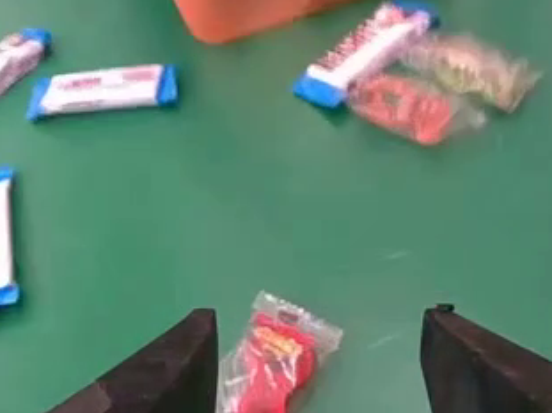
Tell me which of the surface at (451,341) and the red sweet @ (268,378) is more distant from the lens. The farther one is the red sweet @ (268,378).
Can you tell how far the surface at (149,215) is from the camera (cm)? It's about 28.7 centimetres away.
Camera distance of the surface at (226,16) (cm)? I'd estimate 34.7 centimetres.
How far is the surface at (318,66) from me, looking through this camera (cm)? Close to 31.7 centimetres.
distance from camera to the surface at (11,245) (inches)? Its depth is about 11.2 inches.
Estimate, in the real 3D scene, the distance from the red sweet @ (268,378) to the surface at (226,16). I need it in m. Estimated: 0.223 metres.
